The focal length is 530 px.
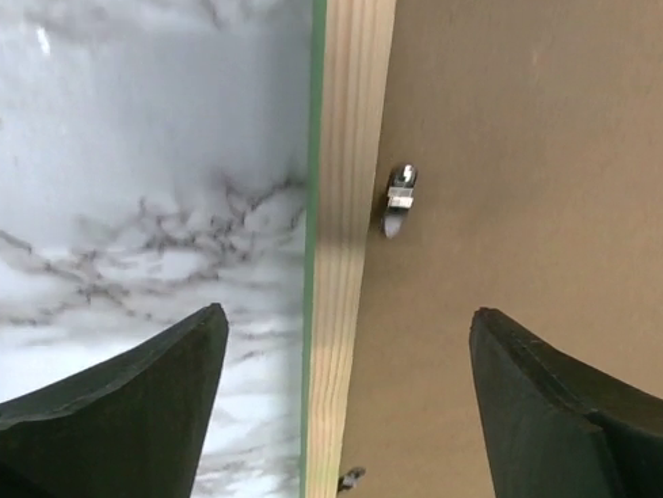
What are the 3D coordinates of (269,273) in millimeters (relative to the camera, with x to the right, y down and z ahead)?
(-21, 8, 182)

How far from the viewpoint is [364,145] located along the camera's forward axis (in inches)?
5.40

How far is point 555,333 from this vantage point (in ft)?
0.695

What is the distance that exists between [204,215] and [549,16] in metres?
0.111

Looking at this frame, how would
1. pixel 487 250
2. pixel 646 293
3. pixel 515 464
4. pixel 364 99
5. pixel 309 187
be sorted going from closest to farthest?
pixel 515 464
pixel 364 99
pixel 309 187
pixel 487 250
pixel 646 293

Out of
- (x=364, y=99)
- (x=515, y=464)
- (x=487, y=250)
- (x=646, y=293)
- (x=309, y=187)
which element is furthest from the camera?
(x=646, y=293)

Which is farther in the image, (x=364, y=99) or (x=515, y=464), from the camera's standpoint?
(x=364, y=99)

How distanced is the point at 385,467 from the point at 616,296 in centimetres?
13.5

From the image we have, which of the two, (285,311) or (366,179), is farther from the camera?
(285,311)

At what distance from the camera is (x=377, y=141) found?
5.41 inches

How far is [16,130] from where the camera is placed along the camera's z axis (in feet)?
0.456

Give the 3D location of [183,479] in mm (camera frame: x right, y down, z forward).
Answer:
(-32, 51, 118)

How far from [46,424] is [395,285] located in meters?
0.124

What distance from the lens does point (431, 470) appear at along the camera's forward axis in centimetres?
26.5

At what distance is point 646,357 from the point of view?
0.232 m

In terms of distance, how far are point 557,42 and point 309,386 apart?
0.137 meters

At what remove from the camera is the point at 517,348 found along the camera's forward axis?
106 millimetres

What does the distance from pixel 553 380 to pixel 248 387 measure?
0.504 feet

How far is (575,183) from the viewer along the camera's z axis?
0.167 m

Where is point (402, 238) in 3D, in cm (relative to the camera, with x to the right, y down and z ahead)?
(2.3, -0.3, 16.9)

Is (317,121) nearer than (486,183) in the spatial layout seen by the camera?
Yes

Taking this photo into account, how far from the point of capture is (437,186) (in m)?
0.159

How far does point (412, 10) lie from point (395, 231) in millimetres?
64
